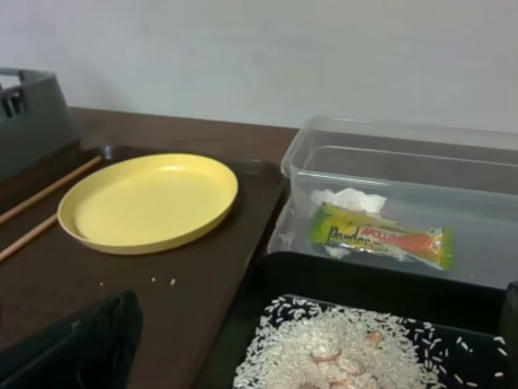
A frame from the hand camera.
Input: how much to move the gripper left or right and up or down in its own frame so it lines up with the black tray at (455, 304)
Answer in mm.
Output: 107 to the right; 127 down
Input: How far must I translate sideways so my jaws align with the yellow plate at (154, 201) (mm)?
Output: 185 to the left
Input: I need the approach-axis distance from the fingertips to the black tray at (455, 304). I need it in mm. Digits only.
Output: 143
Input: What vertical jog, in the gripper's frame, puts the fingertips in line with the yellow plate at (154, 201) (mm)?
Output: 121 down
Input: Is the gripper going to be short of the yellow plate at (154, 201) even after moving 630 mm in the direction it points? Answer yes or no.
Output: No.
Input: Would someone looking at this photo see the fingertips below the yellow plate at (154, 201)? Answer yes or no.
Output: Yes.
